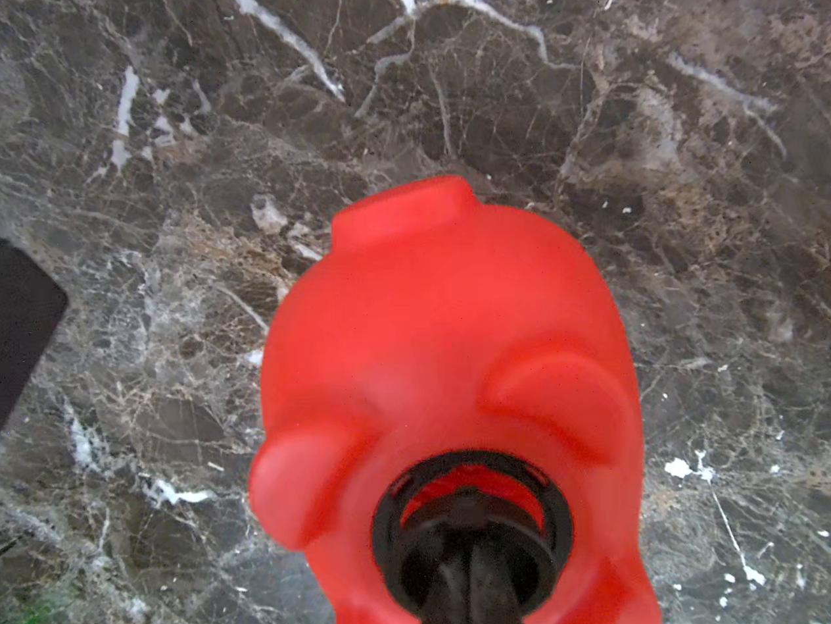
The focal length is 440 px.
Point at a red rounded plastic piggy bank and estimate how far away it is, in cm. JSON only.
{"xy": [448, 338], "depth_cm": 8.9}
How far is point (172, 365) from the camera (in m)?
0.194
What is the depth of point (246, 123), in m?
0.186
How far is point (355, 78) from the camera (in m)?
0.183
